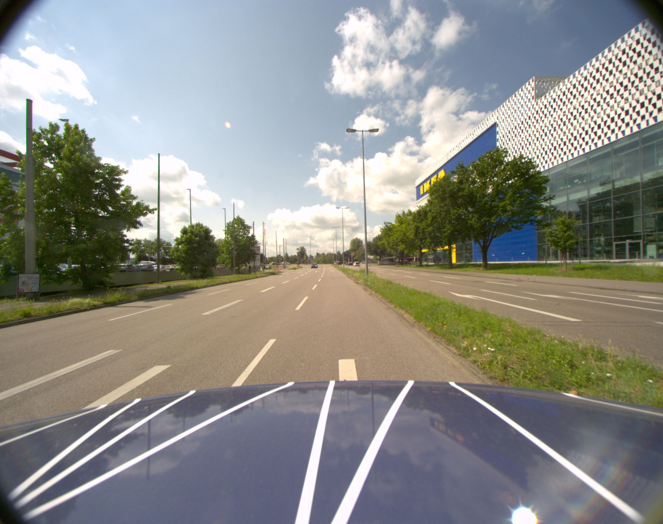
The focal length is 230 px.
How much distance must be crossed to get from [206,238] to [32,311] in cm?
2057

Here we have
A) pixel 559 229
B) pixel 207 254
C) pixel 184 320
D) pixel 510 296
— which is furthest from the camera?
pixel 207 254

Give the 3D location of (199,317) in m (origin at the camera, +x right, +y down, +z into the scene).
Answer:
(-4.52, 1.79, 7.86)

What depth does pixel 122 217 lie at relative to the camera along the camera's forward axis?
14519mm

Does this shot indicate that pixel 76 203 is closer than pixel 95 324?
No

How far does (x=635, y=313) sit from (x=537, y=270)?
18580 millimetres

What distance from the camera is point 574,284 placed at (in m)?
14.2

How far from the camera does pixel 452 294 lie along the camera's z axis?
10.5 meters

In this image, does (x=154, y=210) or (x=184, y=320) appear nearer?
(x=184, y=320)

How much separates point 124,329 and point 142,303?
598cm

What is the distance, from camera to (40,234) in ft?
43.6

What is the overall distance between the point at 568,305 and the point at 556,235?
1783cm

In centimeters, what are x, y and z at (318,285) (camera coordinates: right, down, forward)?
(-107, 153, 1676)

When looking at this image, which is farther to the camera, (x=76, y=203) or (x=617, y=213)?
(x=617, y=213)

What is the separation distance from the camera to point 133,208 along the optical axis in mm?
16988

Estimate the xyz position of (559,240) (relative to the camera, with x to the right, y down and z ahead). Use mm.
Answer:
(19871, -2133, 20412)

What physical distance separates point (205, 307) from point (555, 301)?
13689mm

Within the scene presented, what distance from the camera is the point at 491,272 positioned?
25.5 m

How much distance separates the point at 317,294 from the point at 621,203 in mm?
54887

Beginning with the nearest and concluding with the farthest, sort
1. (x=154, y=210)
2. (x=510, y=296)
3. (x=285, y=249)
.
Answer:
(x=510, y=296) < (x=154, y=210) < (x=285, y=249)

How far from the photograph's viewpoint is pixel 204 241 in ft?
89.4

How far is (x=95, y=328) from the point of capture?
691 cm

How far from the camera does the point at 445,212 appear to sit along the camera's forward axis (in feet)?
102
